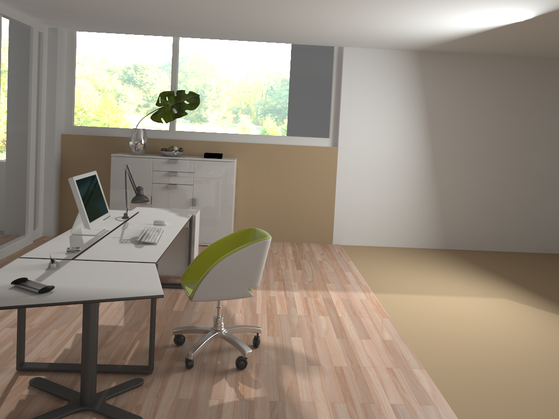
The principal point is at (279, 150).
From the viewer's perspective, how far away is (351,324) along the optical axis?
3.81 meters

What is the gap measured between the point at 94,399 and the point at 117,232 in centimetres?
126

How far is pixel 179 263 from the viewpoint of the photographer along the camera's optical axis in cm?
449

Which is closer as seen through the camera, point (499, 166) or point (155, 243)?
point (155, 243)

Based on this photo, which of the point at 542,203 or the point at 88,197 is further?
the point at 542,203

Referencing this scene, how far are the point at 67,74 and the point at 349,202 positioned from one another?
160 inches

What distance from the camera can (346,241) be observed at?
6452 millimetres

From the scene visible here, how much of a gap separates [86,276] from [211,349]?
114 centimetres

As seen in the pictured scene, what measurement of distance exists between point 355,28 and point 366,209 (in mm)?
2491

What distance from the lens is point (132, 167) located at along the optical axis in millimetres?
5915

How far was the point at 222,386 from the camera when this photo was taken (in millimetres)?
2821

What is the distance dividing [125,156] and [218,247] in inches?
120

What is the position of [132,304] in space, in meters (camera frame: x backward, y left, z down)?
(-4.01, 1.22, 1.29)

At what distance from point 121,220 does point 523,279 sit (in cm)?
428

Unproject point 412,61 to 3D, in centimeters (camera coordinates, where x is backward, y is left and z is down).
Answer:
(-636, -177, -117)

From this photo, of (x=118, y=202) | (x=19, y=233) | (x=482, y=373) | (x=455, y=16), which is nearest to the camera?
(x=482, y=373)

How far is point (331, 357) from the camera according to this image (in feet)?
10.7

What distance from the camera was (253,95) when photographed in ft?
21.0

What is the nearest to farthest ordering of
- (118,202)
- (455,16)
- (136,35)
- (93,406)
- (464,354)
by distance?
(93,406)
(464,354)
(455,16)
(118,202)
(136,35)

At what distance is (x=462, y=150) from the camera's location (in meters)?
6.45

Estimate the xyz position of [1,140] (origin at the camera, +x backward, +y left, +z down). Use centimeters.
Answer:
(-497, 287, -10)

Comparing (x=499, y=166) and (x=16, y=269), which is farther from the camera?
(x=499, y=166)

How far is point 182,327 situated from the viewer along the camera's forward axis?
10.8 feet
